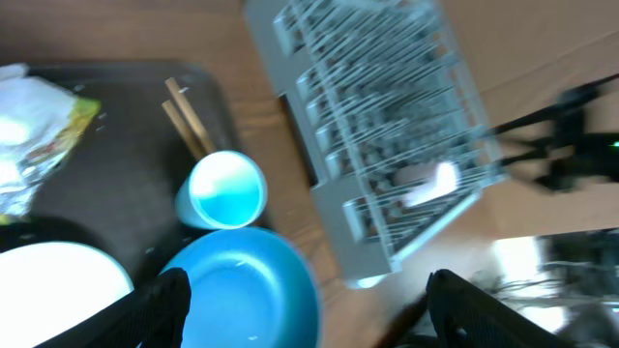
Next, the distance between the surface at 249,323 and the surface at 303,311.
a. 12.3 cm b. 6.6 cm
b
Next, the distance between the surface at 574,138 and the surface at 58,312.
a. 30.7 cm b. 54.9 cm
b
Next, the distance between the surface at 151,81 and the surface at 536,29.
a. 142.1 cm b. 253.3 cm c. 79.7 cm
c
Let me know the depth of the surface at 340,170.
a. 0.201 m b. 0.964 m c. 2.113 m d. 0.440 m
d
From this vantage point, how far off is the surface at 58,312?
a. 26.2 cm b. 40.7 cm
a
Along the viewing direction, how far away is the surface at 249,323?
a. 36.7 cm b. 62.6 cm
a
